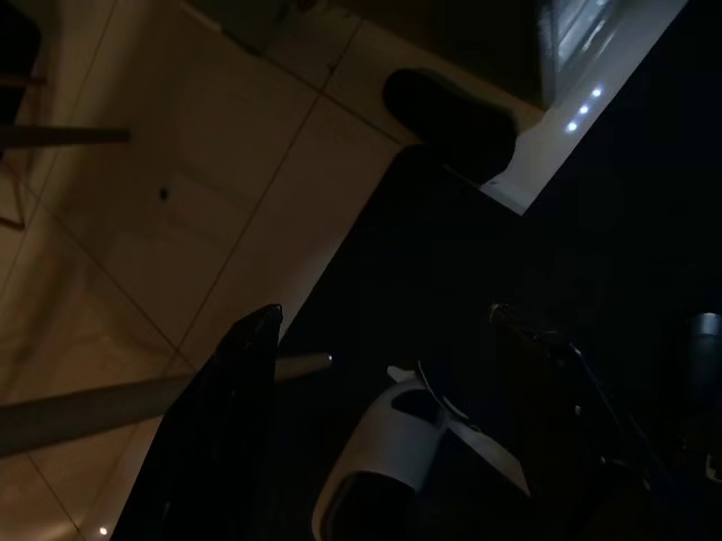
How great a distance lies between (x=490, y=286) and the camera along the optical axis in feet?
1.903

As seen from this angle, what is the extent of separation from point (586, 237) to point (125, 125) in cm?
83.5

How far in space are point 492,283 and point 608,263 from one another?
0.134 m

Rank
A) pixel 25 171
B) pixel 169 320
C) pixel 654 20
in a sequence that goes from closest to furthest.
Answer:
pixel 654 20 < pixel 169 320 < pixel 25 171

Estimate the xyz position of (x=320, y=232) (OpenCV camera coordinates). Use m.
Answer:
(-0.065, -0.055, 0.683)

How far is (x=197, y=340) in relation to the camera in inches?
30.83

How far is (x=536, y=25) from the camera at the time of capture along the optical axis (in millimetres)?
399

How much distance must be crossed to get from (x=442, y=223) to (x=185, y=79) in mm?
559

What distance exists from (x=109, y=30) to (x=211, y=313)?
62.1cm

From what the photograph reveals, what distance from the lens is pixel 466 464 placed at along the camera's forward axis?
559mm

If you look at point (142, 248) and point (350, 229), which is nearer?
point (350, 229)

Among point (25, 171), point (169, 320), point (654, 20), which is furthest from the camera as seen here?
point (25, 171)

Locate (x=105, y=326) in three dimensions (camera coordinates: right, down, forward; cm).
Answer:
(-49.3, 10.8, 87.1)

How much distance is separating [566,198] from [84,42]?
0.992m

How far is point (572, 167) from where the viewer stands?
553mm

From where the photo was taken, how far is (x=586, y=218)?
0.545 m

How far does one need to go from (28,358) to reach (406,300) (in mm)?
847

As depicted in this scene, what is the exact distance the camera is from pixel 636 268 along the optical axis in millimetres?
524

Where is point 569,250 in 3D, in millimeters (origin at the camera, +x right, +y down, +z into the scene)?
(246, -23, 550)

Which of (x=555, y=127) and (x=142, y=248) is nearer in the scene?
(x=555, y=127)

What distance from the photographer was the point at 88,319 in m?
0.887

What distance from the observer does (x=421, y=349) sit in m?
0.599

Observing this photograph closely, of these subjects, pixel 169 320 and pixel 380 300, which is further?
pixel 169 320
